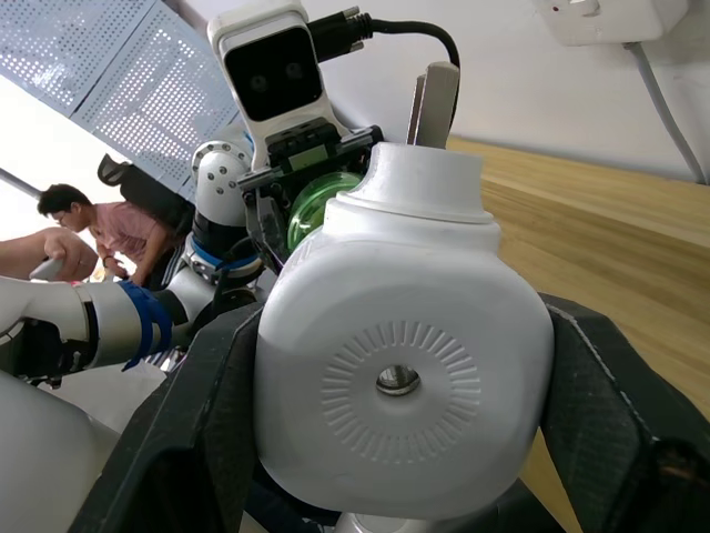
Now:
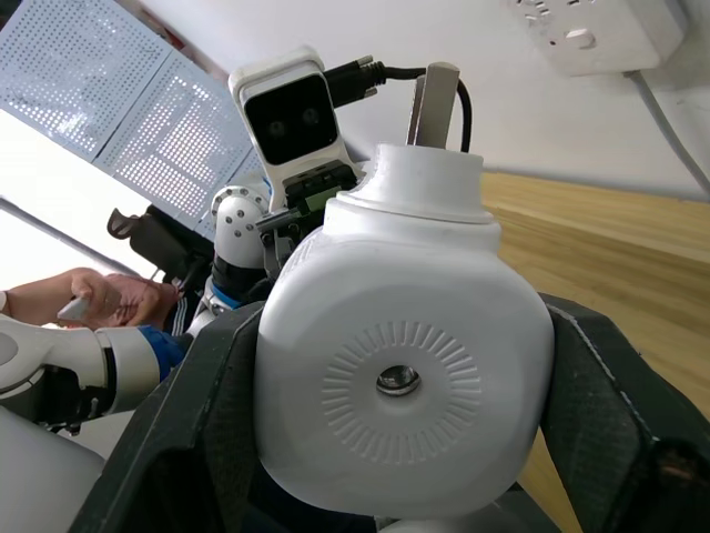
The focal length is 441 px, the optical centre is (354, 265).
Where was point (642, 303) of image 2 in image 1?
[624, 279]
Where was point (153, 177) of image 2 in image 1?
[135, 135]
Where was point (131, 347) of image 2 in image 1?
[112, 301]
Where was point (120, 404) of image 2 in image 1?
[102, 358]
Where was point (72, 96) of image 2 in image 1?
[48, 44]
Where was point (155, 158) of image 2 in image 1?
[138, 116]
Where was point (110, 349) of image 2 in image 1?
[90, 303]
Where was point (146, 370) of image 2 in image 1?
[128, 325]
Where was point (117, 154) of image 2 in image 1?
[96, 110]
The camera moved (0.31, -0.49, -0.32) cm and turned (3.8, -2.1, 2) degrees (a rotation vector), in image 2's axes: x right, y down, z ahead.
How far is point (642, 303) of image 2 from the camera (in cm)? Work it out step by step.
Match in image 1: (624, 279)
Lens distortion: small
Corrected for the turn = (624, 279) rotated by (-3.8, 2.1, -2) degrees = (649, 299)
Parallax in x = 649 − 642 = 7 px, too small to triangulate
Estimated depth ≈ 40.7 cm
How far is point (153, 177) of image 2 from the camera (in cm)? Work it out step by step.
Match in image 1: (135, 135)
Lens distortion: small
Corrected for the turn = (135, 135) rotated by (-3.8, 2.1, -2) degrees = (154, 175)
Parallax in y = 175 − 177 = -2 px, too small to triangulate
Estimated depth ≈ 130.2 cm
